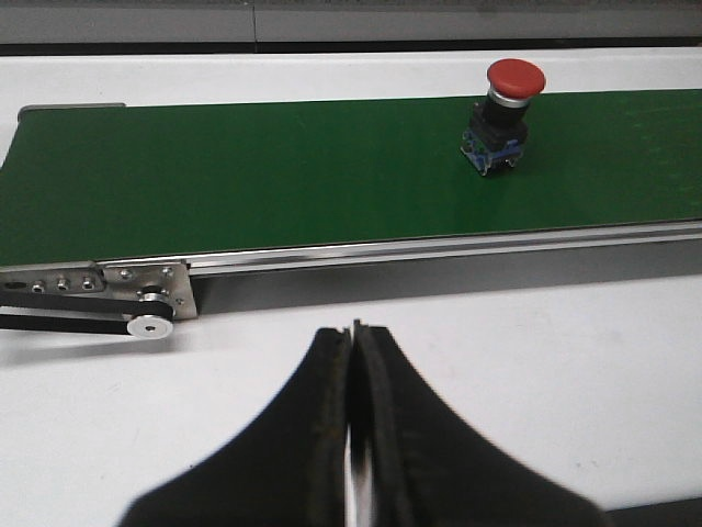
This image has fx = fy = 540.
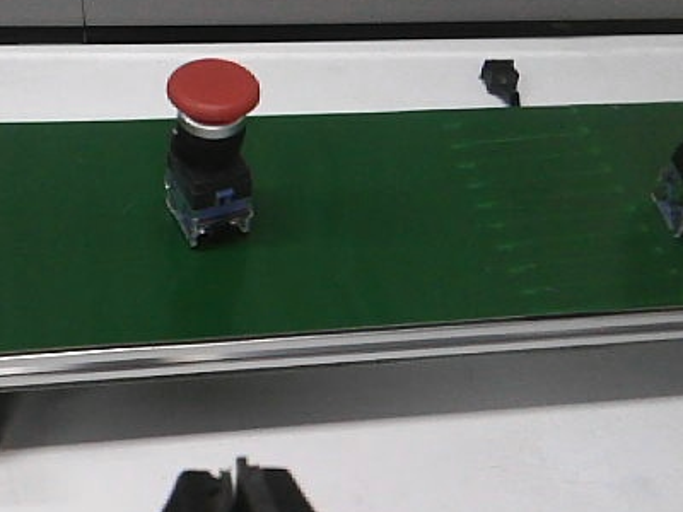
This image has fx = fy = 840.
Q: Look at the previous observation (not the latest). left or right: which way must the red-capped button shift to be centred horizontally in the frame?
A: Left.
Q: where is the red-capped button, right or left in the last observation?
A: Left.
